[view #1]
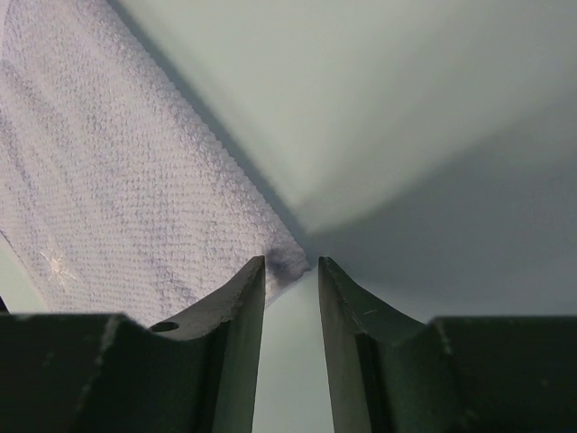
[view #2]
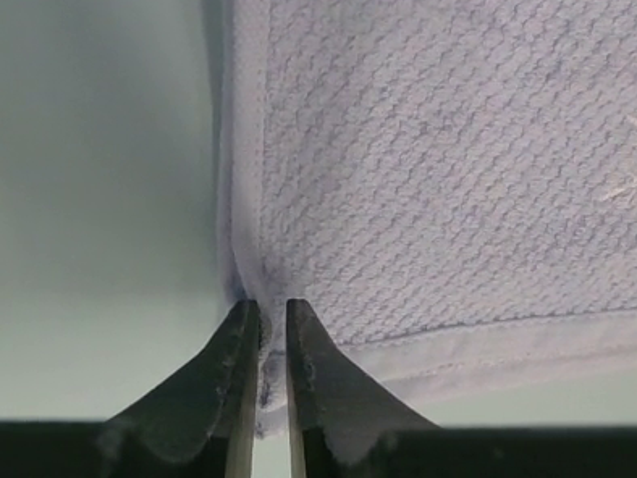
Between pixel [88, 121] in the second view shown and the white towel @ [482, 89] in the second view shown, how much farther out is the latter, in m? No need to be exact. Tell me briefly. 0.02 m behind.
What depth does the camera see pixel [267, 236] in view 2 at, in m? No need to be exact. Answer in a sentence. Its depth is about 0.15 m.
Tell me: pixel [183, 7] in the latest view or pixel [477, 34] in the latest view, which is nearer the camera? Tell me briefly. pixel [183, 7] in the latest view
